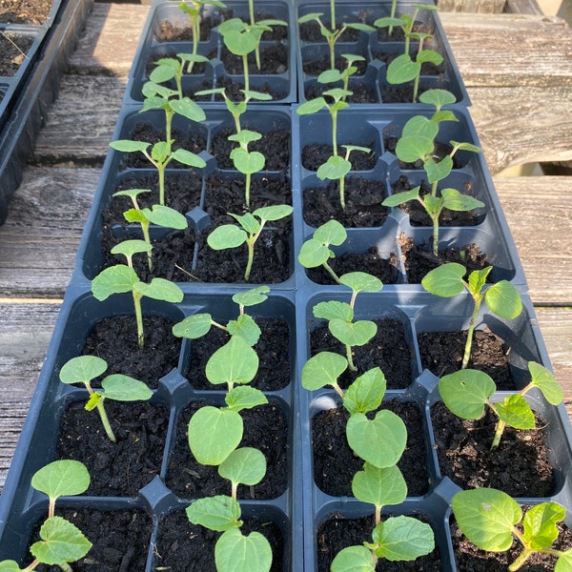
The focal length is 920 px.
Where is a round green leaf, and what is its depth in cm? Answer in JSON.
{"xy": [486, 518], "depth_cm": 38.8}
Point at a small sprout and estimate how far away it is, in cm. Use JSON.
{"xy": [508, 410], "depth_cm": 42.3}
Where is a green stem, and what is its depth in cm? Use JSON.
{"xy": [105, 420], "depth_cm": 44.4}
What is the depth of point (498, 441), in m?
0.449
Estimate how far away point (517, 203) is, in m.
0.564
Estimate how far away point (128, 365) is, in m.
0.484
